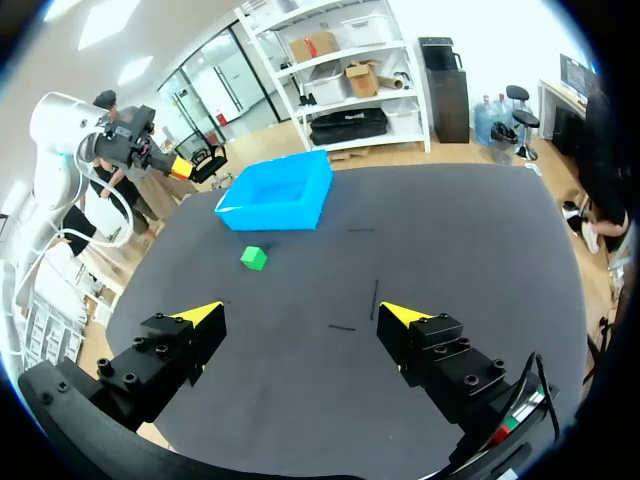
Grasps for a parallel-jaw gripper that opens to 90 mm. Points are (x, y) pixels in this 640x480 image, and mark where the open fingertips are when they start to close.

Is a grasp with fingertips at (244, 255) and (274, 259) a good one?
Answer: Yes

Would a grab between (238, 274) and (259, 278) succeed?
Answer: No

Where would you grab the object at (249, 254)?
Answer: [[249, 278], [271, 246]]

